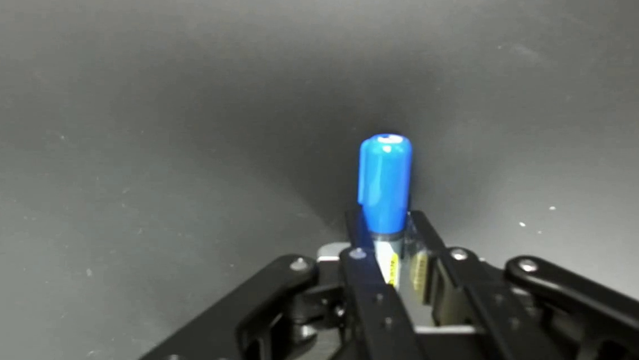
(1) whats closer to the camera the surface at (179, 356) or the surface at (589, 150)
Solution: surface at (179, 356)
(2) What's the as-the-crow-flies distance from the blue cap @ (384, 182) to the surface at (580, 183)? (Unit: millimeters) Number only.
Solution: 83
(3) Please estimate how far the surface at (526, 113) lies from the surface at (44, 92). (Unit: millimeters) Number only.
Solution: 195
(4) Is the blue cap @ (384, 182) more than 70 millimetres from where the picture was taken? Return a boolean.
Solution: True
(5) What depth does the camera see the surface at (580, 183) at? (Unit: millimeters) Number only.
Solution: 170
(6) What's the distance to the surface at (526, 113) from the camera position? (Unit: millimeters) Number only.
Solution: 161
